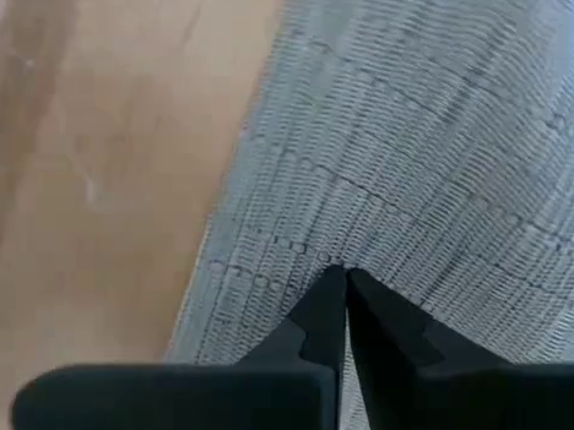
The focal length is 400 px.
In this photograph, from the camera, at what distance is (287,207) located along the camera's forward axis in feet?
0.322

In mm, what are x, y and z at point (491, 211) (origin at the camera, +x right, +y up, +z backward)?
(55, 1, -103)

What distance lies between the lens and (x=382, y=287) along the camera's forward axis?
89 mm

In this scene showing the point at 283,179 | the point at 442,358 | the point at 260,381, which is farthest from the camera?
the point at 283,179

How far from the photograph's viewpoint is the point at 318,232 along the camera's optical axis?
100mm

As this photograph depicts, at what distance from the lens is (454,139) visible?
3.95 inches

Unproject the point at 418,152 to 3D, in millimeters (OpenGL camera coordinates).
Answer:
(34, 16, -101)

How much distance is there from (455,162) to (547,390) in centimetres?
7.7

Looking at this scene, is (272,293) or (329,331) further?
(272,293)

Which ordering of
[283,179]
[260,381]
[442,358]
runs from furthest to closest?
[283,179] → [442,358] → [260,381]

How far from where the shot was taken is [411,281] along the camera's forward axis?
0.348ft

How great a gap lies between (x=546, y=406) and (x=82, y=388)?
0.132 feet

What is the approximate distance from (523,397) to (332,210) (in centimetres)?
6.9

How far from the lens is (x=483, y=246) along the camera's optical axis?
0.342 feet

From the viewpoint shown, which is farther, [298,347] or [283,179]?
[283,179]

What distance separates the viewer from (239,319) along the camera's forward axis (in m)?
0.099

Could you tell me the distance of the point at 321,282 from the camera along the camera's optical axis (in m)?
0.092

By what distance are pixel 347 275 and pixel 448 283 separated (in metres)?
0.031

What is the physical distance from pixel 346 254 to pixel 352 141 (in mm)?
29

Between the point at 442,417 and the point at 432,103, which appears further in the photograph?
the point at 432,103

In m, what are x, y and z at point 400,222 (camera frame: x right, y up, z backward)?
(0.030, -0.002, -0.103)

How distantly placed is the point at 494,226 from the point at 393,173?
3.2cm

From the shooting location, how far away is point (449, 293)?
10.7 cm
